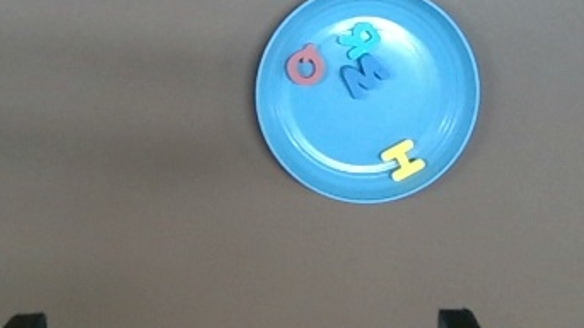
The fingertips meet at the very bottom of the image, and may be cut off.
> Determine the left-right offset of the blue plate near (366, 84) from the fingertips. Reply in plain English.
8.4 centimetres right, roughly.
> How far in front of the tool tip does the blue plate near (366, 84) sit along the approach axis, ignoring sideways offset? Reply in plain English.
Looks like 43.6 centimetres.
